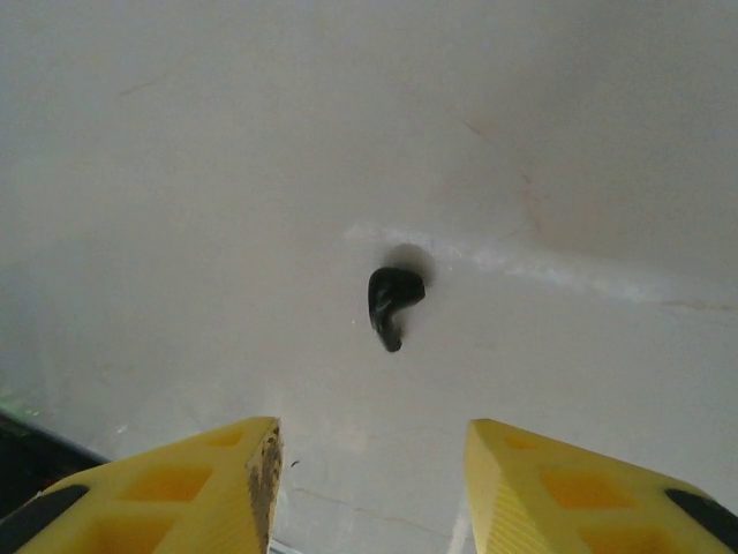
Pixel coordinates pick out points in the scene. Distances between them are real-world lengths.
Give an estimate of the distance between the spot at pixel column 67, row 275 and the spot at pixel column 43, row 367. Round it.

11 cm

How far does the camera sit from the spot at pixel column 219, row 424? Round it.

22 cm

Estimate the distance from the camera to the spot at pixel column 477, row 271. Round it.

13 cm

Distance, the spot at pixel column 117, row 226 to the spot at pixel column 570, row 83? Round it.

17 cm

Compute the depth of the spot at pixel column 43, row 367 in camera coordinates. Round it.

28 cm

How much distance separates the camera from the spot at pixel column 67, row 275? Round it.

21 cm

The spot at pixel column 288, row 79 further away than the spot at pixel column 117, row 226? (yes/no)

No

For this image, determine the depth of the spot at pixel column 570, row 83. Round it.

9 cm

